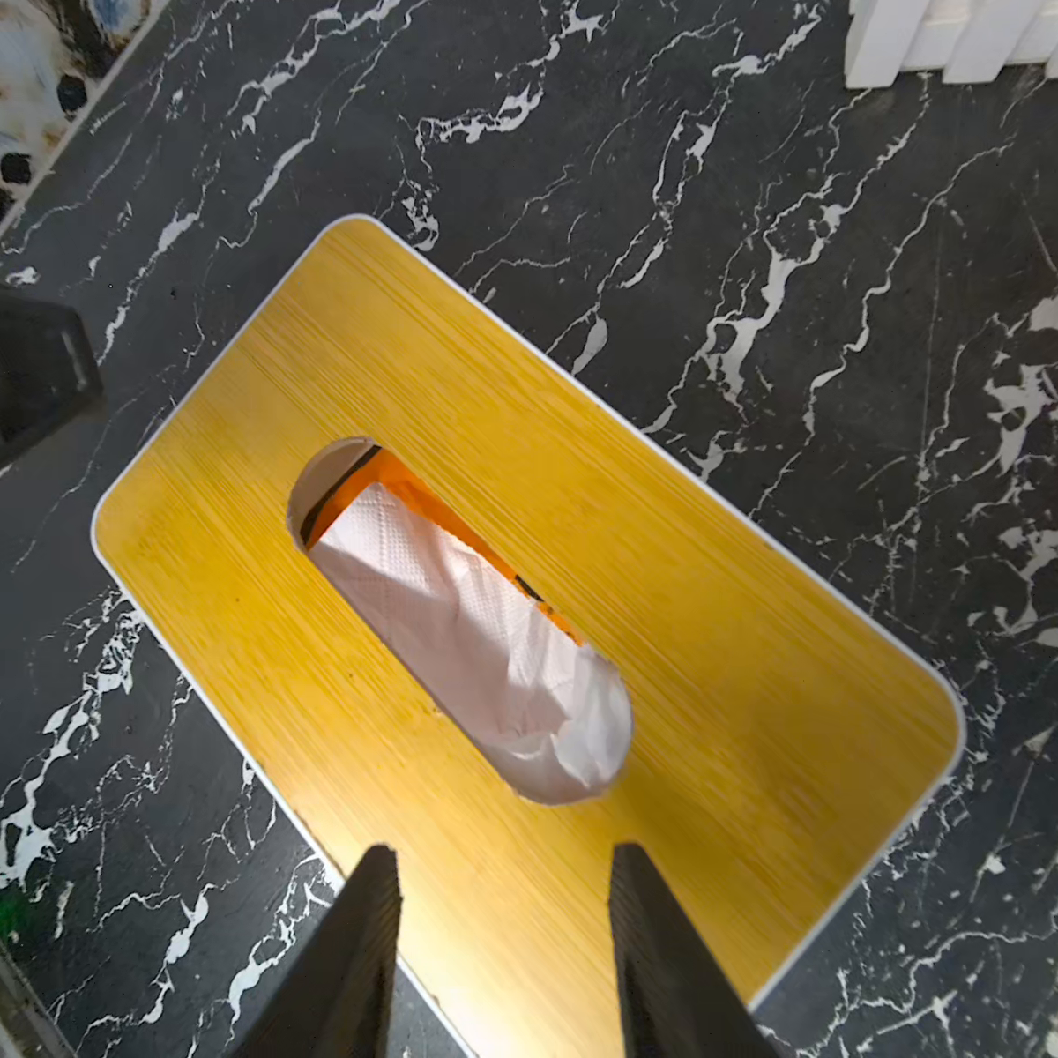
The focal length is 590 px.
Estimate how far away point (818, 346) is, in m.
0.240
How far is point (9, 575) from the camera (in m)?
0.305
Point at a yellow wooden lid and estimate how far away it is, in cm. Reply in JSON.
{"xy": [739, 622], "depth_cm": 13.7}
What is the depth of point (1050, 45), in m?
0.232
